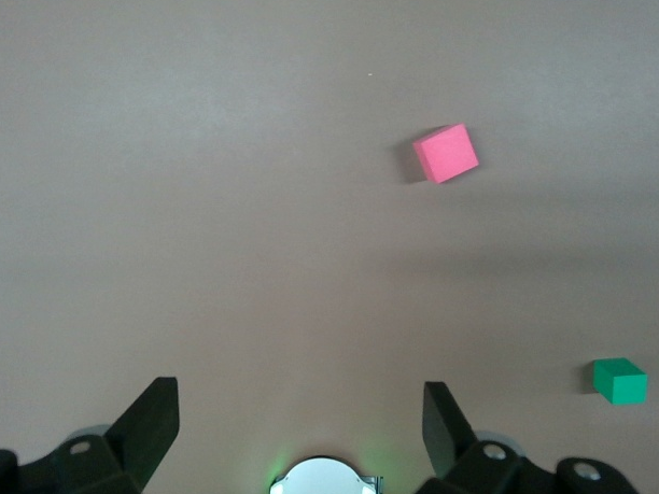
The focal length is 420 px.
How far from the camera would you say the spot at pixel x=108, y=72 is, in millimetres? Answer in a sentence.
The spot at pixel x=108, y=72 lies at roughly 585 mm from the camera.
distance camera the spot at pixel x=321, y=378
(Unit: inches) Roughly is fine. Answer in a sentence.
The range from the camera to the spot at pixel x=321, y=378 is 27 in.
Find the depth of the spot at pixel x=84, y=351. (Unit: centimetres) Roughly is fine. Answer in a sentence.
The spot at pixel x=84, y=351 lies at roughly 69 cm from the camera.
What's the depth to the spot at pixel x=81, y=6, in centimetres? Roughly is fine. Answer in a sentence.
The estimated depth of the spot at pixel x=81, y=6 from the camera is 56 cm.
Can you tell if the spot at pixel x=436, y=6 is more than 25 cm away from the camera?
Yes.
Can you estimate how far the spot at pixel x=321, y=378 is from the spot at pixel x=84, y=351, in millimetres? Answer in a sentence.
Measured point to point, the spot at pixel x=84, y=351 and the spot at pixel x=321, y=378 are 401 mm apart.
